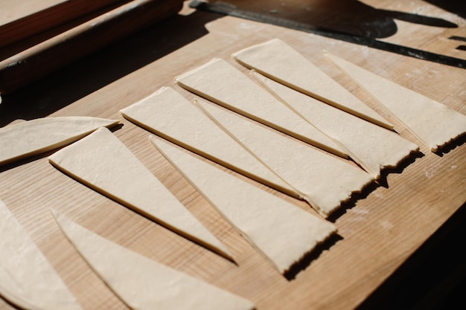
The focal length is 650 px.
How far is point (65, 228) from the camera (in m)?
0.631
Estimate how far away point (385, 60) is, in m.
0.826
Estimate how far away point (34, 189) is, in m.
0.677
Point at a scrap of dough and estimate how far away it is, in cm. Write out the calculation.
Pixel: (252, 210)
Edge pixels: (149, 139), (312, 249)
Apparent span = √((312 - 149)² + (249 - 139)²) = 197 px
Physical span ≈ 19.0 cm
Distance from the camera = focal length · physical span / apparent span = 650 · 19.0 / 197 = 62.7 cm
